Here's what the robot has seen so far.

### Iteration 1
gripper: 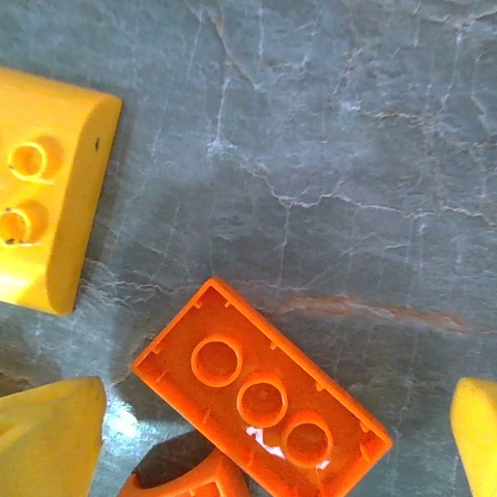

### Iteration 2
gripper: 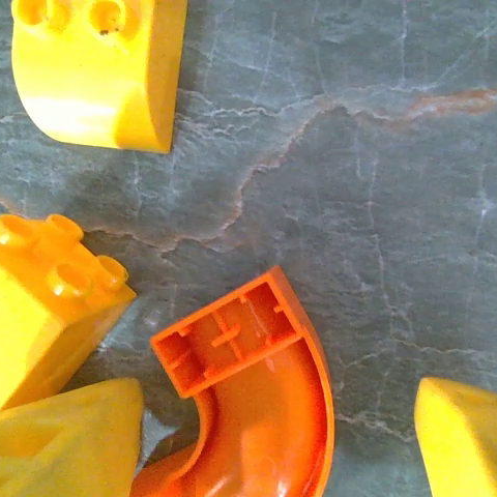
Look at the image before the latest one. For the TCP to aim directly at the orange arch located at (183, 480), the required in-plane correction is 2 cm to the left and 3 cm down.
